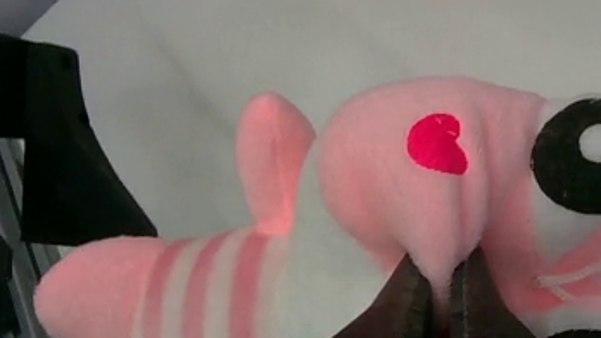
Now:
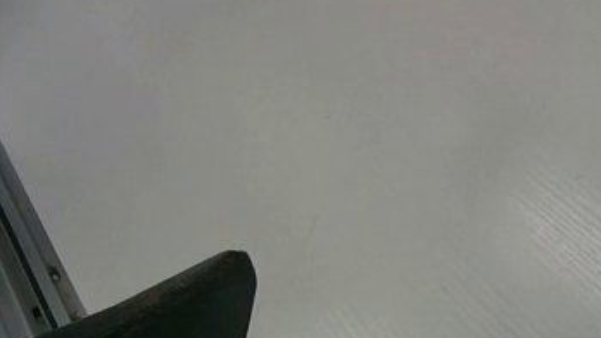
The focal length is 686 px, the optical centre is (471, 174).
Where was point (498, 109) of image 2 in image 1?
hidden
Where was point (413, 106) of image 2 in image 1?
hidden
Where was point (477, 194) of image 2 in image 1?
hidden
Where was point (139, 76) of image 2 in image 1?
[165, 134]
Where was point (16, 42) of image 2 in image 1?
hidden
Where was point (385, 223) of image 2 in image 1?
hidden
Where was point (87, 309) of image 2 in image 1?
out of view
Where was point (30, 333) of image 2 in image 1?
out of view
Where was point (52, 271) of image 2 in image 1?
hidden
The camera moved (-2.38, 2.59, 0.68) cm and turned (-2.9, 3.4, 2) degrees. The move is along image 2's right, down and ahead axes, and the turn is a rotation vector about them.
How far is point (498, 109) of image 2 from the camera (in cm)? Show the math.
In image 1: hidden, so can't triangulate
Estimated depth ≈ 40.3 cm
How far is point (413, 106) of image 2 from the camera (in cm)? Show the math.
In image 1: hidden, so can't triangulate
Estimated depth ≈ 42.6 cm
